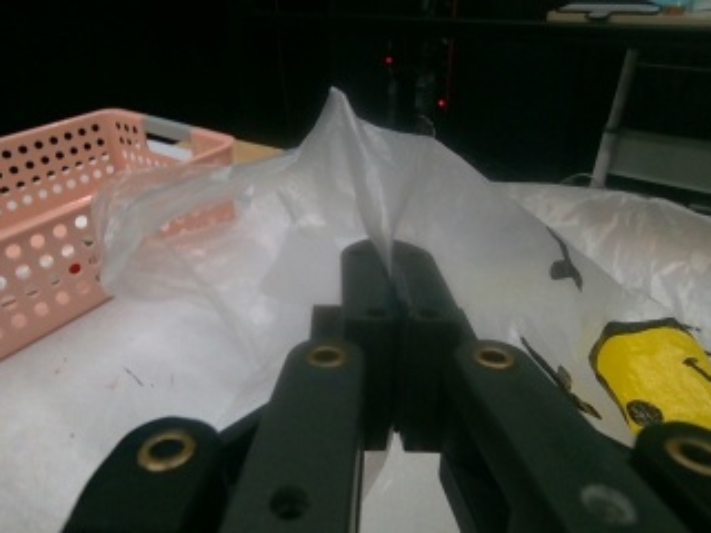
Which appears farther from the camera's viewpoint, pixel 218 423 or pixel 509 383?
pixel 218 423

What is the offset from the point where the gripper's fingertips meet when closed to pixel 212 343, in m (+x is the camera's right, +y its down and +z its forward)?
(-0.100, 0.042, 0.202)

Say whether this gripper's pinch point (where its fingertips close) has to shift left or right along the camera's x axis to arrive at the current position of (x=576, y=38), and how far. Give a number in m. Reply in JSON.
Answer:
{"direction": "right", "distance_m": 0.413}

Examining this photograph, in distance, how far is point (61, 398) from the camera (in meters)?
0.28

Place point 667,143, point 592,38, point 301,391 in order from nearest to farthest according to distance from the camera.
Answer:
point 301,391, point 592,38, point 667,143

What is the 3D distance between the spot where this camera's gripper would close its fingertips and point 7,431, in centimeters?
26.1

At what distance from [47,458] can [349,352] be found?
250 mm

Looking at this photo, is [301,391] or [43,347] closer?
[301,391]

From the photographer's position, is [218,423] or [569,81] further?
[569,81]

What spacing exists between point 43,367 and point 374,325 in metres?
0.30

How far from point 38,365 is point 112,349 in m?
0.04

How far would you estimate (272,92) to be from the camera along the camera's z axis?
1.48 metres

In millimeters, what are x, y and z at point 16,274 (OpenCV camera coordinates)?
(-212, 5, 293)

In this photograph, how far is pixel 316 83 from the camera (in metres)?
1.51

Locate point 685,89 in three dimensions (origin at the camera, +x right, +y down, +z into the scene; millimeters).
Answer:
(908, -487, 1346)

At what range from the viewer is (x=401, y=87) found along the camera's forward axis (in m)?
1.90

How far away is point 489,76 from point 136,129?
5.144ft

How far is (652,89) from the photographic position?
4.544ft

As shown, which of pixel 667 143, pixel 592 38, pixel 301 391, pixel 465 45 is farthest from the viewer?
pixel 465 45

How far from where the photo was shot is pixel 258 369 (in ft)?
0.95

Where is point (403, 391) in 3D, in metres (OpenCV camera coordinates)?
(0.008, 0.021, 0.082)

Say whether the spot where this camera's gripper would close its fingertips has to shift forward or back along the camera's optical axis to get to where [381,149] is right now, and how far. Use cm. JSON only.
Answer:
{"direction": "forward", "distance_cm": 4.9}

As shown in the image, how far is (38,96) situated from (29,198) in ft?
2.45

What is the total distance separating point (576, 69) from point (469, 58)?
0.45 metres

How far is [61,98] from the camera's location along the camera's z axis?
107.7cm

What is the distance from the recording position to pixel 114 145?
0.51 metres

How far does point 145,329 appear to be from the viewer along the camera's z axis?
328mm
